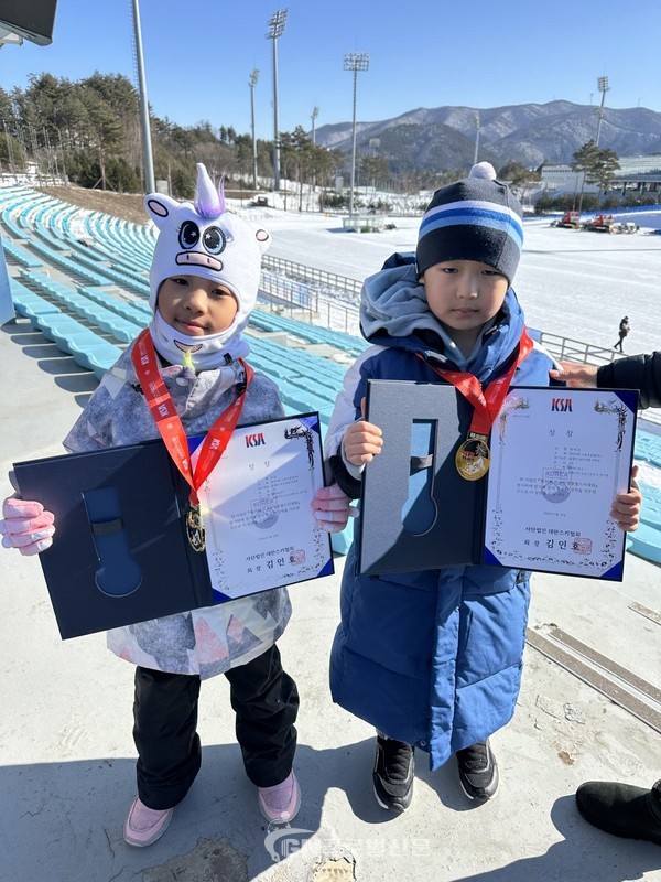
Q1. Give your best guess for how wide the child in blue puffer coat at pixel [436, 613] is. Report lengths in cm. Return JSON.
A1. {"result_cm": 50.3}

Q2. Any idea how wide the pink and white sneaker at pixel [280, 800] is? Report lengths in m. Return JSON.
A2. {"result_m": 0.083}

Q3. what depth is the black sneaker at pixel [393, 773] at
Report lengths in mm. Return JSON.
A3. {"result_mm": 1302}

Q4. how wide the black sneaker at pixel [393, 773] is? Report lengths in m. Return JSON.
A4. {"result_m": 0.076}

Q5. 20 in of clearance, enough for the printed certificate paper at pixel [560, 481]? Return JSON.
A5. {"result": true}

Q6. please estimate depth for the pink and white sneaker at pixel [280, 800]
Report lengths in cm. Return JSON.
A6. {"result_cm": 126.2}

